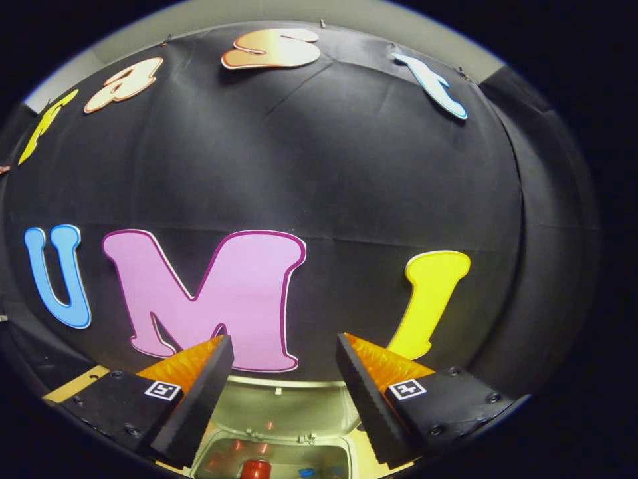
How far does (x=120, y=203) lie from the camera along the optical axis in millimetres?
226

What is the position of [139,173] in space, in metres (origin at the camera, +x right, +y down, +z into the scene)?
(-0.272, -0.124, 0.229)

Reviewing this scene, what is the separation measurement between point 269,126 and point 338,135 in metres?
0.099

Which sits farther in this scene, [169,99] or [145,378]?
[169,99]

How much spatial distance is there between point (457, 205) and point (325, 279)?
274 millimetres

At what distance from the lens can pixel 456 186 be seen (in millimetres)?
313

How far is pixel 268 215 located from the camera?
0.271 m

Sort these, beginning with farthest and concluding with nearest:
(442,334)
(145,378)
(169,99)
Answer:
1. (442,334)
2. (169,99)
3. (145,378)

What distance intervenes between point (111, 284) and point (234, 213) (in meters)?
0.288

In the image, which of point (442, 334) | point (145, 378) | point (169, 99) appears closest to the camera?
point (145, 378)

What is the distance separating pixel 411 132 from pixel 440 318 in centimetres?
39.1

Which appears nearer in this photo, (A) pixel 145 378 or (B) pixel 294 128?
(A) pixel 145 378

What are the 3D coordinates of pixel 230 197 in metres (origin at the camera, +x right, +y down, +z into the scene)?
(-0.114, -0.064, 0.260)

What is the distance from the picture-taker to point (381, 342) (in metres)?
0.344

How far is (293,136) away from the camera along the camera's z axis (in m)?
0.265

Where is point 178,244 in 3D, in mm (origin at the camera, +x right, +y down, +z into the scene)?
(-196, 7, 254)

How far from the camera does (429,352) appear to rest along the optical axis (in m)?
0.385

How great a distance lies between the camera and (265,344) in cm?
30.0

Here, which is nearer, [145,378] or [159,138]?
[145,378]

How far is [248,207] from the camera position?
0.266 metres

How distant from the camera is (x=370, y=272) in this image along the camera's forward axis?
306 millimetres

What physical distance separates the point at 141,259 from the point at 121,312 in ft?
0.523

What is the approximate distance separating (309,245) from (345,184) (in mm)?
106
